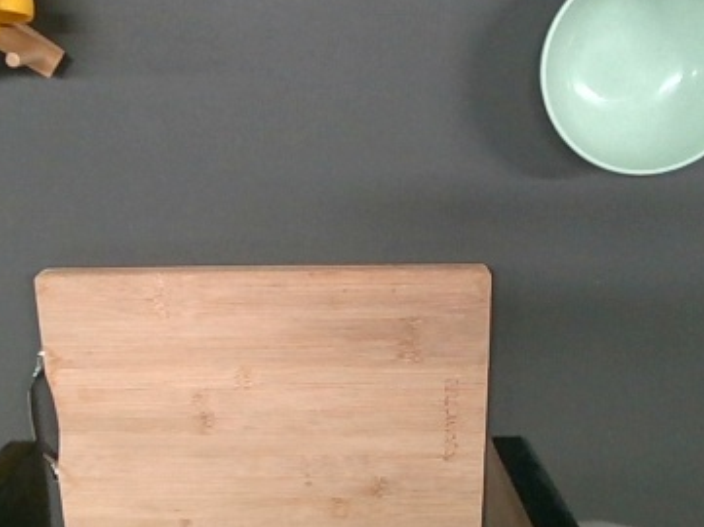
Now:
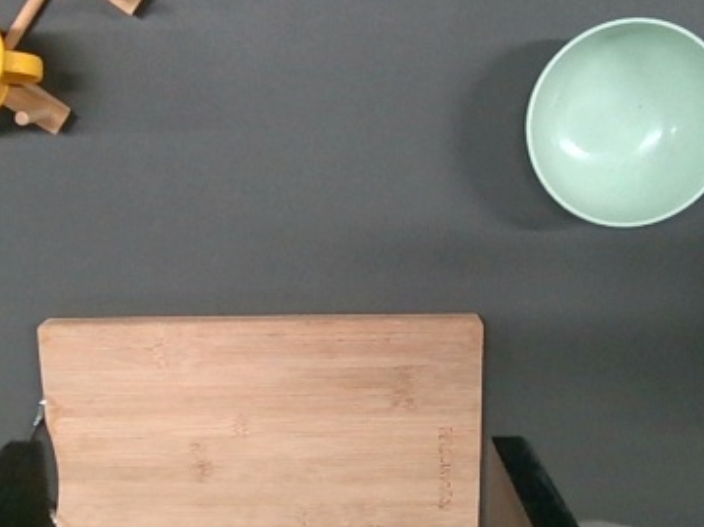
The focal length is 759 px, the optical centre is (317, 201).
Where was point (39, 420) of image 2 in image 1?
[39, 372]
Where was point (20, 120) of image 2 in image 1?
[11, 62]
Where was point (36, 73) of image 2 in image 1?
[26, 11]
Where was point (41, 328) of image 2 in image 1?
[38, 278]
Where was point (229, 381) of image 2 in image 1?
[231, 332]
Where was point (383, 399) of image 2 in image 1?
[388, 350]
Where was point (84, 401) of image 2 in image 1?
[84, 352]
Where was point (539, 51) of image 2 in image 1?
out of view
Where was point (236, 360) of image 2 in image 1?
[238, 310]
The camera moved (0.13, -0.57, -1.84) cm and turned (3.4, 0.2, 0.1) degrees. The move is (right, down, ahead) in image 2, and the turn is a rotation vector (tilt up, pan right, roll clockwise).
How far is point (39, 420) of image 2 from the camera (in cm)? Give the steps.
Same point in image 1: (39, 372)
Lens distortion: small
Corrected for the turn = (39, 372) rotated by (-3.4, -0.2, -0.1) degrees = (32, 421)
Shift in x = 32 − 39 = -7 px, too small to triangulate
Depth ≈ 58.7 cm
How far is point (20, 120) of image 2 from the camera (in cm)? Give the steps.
Same point in image 1: (11, 62)
Lens distortion: small
Corrected for the turn = (11, 62) rotated by (-3.4, -0.2, -0.1) degrees = (10, 108)
Shift in y = 108 − 120 = -12 px
Pixels from centre = 108 − 201 = -93 px
Depth = (focal length × move down − pixels from centre × move ahead) ÷ shift = (759 × (-0.57) − (-93) × (-1.84)) ÷ (-12) = (-432.63 − 171.12) ÷ (-12) = -603.75 ÷ (-12) = 50.3 cm
